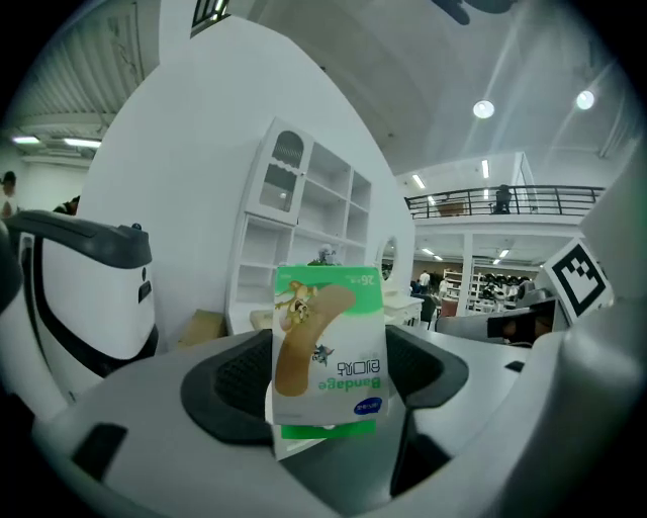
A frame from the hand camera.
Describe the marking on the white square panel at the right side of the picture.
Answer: It has a black-and-white blocky pattern, like a fiducial marker.
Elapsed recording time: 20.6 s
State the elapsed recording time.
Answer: 20.6 seconds
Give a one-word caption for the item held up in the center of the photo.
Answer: Bandages
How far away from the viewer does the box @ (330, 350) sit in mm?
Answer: 87
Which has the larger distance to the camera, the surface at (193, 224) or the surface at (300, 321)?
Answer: surface at (193, 224)
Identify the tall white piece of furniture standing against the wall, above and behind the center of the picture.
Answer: It is a white cabinet with open shelves and a glass-paned door.
